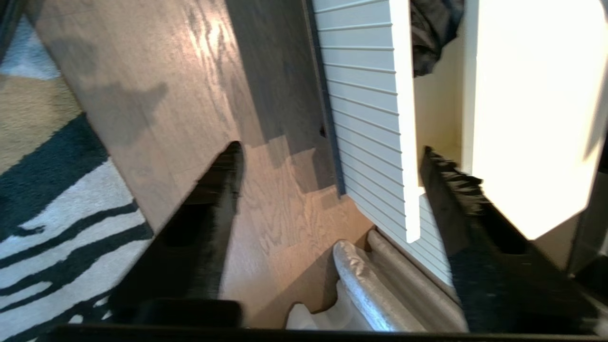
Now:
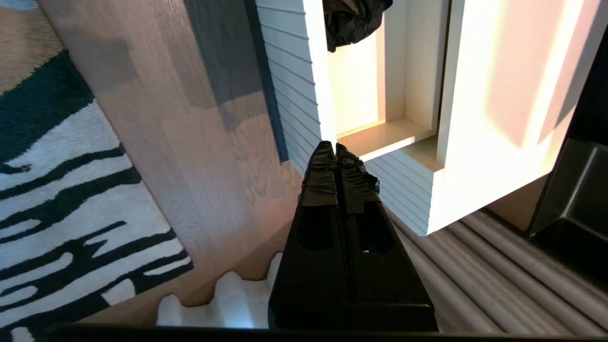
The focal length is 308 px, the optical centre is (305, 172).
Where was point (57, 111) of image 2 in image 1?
[73, 171]
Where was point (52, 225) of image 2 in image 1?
[62, 287]
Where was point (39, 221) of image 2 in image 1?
[50, 283]
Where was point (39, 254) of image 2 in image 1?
[48, 318]
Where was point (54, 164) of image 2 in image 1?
[68, 224]
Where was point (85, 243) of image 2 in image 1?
[95, 304]
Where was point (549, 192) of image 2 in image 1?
[585, 228]
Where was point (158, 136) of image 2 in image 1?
[171, 190]
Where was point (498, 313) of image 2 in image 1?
out of view
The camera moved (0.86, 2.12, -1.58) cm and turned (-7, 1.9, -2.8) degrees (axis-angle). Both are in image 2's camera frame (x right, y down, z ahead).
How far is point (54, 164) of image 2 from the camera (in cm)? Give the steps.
In image 1: (68, 224)
Lens distortion: small
With the camera's turn undone = (68, 224) rotated by (7, -1.9, 2.8) degrees = (53, 175)
Parallax in y = 175 - 164 = 11 px
Pixels from centre = 175 - 172 = 3 px
Depth = (focal length × move down - pixels from centre × move ahead) / parallax = (308 × 2.12 - 3 × (-1.58)) / 11 = (652.96 - (-4.74)) / 11 = 657.7 / 11 = 59.8 cm
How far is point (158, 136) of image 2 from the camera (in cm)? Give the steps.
In image 1: (171, 190)
Lens distortion: small
With the camera's turn undone = (171, 190) rotated by (7, -1.9, 2.8) degrees = (159, 145)
Parallax in y = 145 - 136 = 9 px, too small to triangulate
Depth by eye ≈ 65.9 cm
